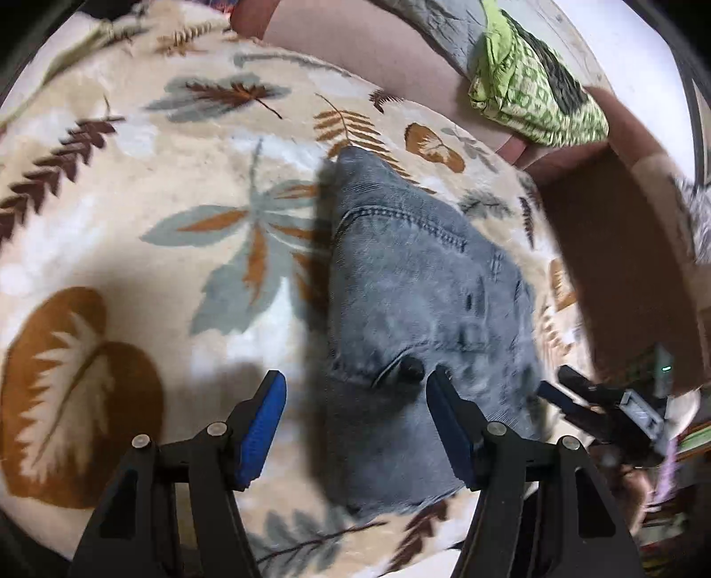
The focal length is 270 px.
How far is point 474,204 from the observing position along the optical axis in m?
0.352

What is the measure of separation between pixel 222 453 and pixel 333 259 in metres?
0.123

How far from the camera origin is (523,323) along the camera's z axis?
9.13 inches

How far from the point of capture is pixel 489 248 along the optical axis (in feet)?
0.690

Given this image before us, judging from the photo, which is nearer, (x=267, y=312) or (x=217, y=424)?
(x=217, y=424)

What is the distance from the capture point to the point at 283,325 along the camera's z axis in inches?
6.16

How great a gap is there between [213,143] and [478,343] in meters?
0.247

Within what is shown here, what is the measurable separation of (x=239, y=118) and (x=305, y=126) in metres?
0.072

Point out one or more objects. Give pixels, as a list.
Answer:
- green patterned cloth (533, 89)

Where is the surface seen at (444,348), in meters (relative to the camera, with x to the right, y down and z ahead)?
(0.051, 0.024, 0.147)

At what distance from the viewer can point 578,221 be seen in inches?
21.80

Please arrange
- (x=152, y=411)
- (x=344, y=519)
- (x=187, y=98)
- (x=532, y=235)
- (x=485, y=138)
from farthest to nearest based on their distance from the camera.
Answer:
(x=485, y=138)
(x=532, y=235)
(x=187, y=98)
(x=344, y=519)
(x=152, y=411)

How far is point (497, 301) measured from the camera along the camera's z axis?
193 millimetres

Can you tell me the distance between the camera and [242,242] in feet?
0.531

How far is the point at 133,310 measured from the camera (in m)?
0.111

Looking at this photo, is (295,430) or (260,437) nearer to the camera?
(260,437)

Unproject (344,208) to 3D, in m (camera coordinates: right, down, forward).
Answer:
(-0.006, -0.063, 0.168)

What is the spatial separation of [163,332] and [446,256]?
0.574ft
